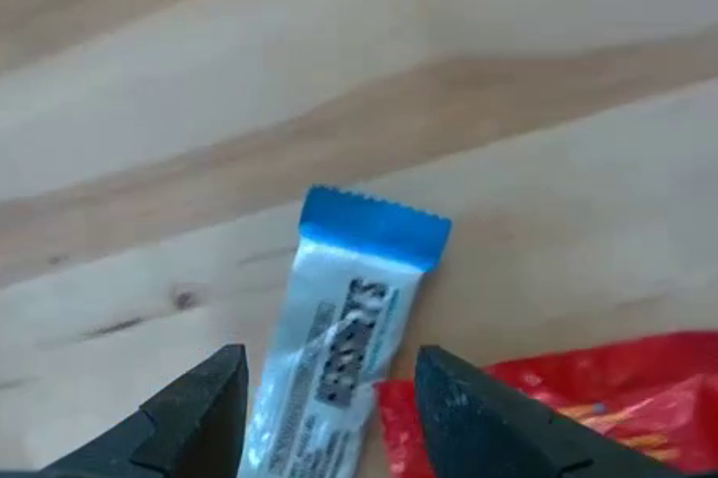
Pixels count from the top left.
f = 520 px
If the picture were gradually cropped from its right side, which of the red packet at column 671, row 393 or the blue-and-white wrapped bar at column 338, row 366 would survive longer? the blue-and-white wrapped bar
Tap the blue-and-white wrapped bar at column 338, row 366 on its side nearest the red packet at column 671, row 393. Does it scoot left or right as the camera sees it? left
